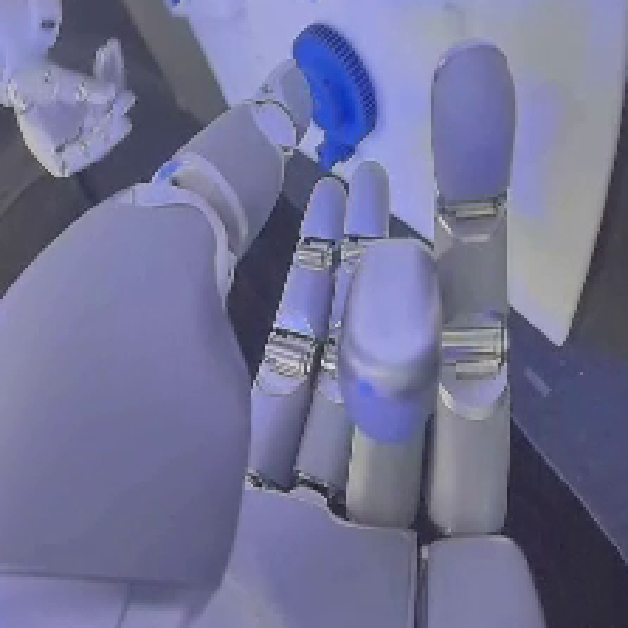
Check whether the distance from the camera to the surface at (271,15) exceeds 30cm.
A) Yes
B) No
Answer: B)
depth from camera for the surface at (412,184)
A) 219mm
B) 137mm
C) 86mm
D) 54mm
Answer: A)
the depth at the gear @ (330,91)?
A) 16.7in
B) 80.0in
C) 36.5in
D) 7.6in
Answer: D)
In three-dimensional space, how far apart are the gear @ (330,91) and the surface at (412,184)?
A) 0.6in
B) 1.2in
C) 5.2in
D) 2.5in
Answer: D)
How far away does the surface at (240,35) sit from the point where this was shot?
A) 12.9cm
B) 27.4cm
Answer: B)
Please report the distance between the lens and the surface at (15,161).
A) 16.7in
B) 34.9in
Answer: B)
